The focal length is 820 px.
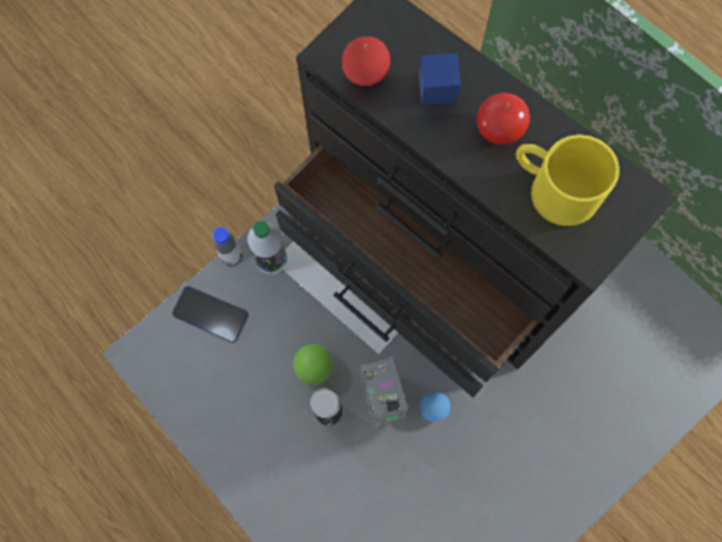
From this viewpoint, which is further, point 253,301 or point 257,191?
point 257,191

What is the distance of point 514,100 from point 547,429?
726 millimetres

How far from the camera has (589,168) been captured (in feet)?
3.614

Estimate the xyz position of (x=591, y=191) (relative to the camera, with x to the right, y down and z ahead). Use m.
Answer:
(0.300, -0.104, 1.108)

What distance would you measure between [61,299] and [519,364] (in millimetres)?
1614

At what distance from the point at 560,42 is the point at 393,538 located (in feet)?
3.321

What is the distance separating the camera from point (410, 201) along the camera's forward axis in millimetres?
1172

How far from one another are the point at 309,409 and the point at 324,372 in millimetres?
91

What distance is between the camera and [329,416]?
4.767ft

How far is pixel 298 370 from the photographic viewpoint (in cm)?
155.1

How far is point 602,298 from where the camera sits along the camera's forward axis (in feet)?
5.406

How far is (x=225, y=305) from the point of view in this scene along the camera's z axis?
1.639m

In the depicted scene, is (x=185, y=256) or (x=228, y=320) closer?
(x=228, y=320)

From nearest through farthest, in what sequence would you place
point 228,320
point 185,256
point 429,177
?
point 429,177
point 228,320
point 185,256

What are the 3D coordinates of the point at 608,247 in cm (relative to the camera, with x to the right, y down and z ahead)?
(31.6, -3.0, 109.0)

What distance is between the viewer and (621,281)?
65.26 inches

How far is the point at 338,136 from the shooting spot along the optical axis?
128.0 centimetres
